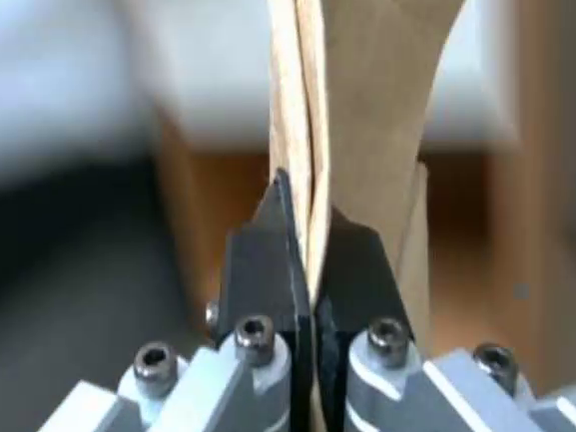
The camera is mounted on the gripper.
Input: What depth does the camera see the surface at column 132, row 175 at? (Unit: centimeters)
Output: 57.5
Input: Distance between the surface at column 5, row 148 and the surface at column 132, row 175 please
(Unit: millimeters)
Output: 149
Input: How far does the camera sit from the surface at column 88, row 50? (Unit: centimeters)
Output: 50.8
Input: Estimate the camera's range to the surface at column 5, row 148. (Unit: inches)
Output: 17.9
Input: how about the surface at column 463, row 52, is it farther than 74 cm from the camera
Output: No
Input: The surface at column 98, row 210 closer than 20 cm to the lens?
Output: No
